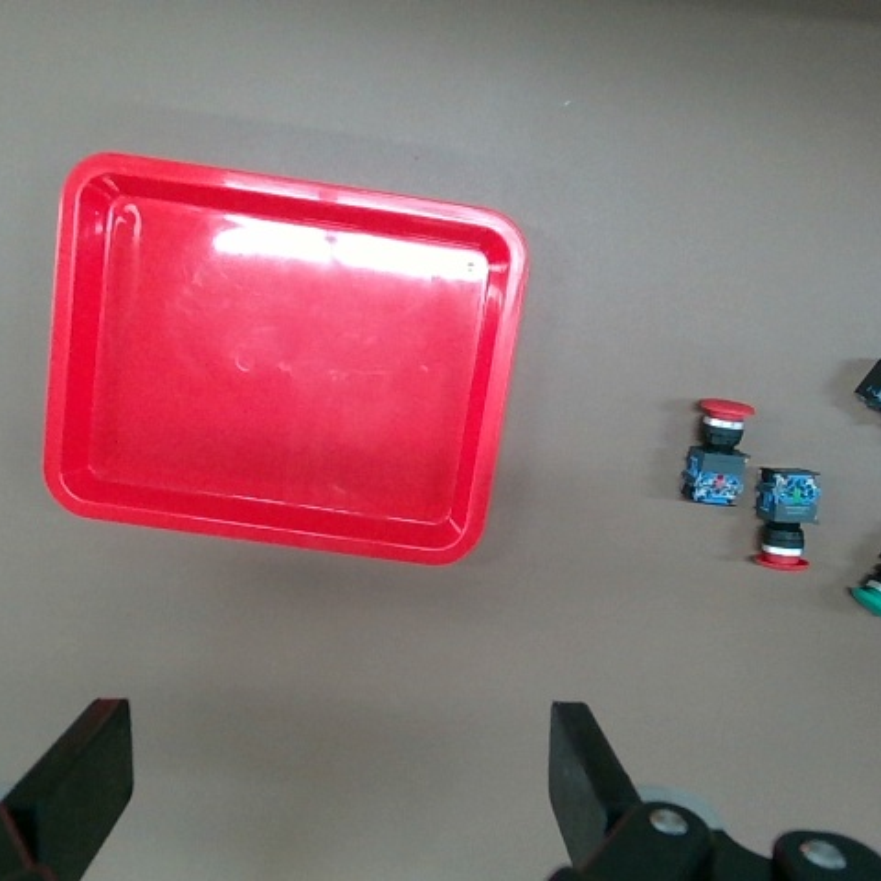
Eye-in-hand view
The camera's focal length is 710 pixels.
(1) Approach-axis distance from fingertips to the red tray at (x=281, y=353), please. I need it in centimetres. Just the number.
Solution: 38.8
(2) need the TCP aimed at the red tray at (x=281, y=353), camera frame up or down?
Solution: up
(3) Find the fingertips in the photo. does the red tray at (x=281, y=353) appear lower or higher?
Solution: higher
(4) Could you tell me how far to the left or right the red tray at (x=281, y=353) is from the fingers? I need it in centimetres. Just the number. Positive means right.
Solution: -7.1
